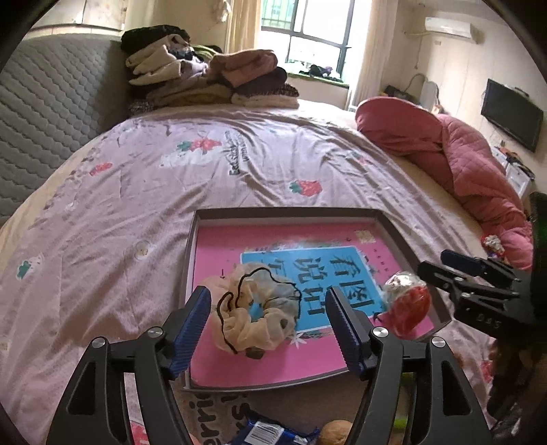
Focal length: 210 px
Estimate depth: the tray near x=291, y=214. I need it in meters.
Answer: 0.31 meters.
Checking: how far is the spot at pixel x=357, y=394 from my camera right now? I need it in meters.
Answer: 0.15 meters.
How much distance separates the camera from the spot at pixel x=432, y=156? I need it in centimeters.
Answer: 59 centimeters.
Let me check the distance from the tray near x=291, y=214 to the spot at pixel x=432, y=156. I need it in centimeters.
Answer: 71 centimeters.
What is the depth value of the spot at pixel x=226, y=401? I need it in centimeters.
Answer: 14 centimeters.
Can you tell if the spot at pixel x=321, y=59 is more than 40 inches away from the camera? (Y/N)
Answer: Y.
